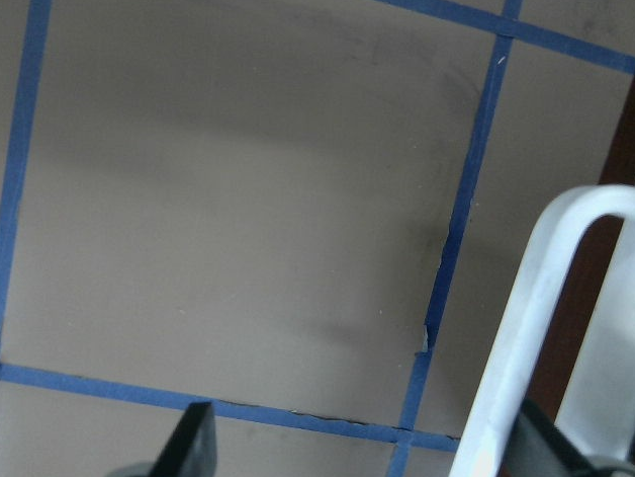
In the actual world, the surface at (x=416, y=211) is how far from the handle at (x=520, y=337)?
12.8 centimeters
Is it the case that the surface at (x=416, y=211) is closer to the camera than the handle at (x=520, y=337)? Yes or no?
no
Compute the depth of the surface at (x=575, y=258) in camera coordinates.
27.7 centimeters
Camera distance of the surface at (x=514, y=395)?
14.2 centimeters
